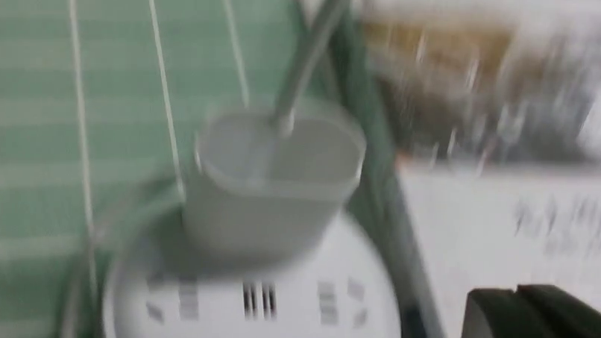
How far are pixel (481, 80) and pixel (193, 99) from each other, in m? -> 0.175
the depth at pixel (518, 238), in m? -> 0.355
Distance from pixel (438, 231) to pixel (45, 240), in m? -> 0.198
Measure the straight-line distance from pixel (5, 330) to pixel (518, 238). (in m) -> 0.255
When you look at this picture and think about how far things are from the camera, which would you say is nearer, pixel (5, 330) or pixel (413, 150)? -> pixel (5, 330)
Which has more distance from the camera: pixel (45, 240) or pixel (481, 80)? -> pixel (481, 80)
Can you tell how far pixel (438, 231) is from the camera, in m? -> 0.344
